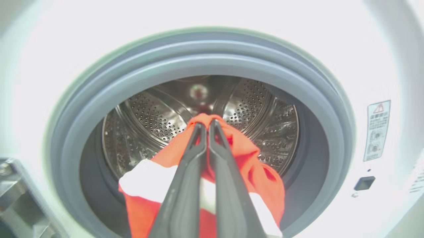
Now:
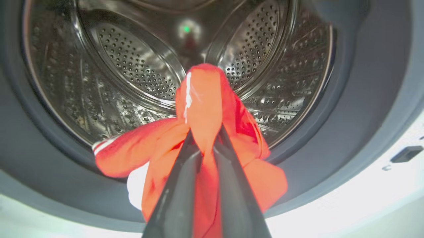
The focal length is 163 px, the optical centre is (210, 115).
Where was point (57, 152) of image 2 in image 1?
[108, 196]
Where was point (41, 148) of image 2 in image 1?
[101, 193]
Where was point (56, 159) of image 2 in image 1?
[107, 201]
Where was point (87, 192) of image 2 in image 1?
[126, 228]
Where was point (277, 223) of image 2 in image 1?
out of view
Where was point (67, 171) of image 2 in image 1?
[113, 210]
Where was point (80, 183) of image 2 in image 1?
[121, 221]
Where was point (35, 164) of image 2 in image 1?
[98, 204]
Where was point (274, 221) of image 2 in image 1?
out of view
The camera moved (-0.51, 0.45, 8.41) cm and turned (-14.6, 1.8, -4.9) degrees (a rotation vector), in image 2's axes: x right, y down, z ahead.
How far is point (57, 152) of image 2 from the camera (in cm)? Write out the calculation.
Same point in image 1: (108, 196)
Lens distortion: too large to triangulate
Depth: about 15.9 cm
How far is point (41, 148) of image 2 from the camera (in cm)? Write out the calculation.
Same point in image 1: (101, 193)
Lens distortion: too large to triangulate
Depth: about 14.1 cm
